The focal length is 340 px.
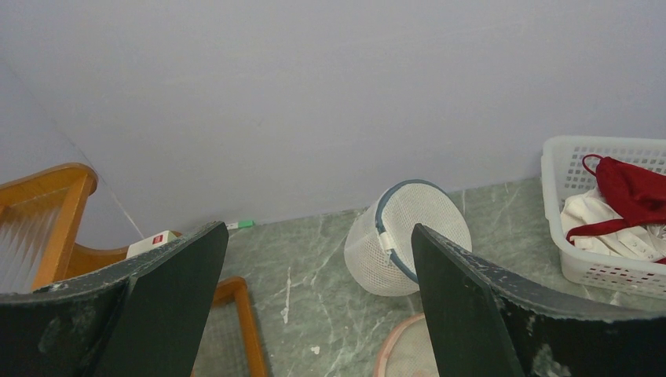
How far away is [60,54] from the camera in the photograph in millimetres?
478

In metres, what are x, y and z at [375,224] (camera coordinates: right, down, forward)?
(0.059, 0.045, 0.456)

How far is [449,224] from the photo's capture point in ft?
1.67

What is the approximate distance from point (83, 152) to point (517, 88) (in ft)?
2.43

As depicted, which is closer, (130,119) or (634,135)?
(130,119)

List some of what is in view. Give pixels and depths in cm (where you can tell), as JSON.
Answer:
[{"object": "deep red bra", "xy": [632, 188], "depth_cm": 51.0}, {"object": "white mesh dome bag", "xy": [397, 243]}]

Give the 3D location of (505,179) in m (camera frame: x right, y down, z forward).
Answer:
(0.340, -0.022, 0.662)

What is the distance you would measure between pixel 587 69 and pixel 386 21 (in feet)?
1.11

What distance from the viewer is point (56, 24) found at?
454 mm

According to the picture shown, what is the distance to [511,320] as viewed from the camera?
0.07 m

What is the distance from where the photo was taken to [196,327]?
0.12m

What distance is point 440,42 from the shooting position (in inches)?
19.64

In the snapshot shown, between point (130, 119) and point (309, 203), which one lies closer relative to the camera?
point (130, 119)

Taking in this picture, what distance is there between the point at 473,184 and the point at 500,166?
0.06 metres

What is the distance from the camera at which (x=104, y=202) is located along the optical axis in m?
0.61

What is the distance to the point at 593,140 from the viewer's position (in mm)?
551

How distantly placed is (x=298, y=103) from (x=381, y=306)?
342mm

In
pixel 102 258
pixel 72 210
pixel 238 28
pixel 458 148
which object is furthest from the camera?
pixel 458 148
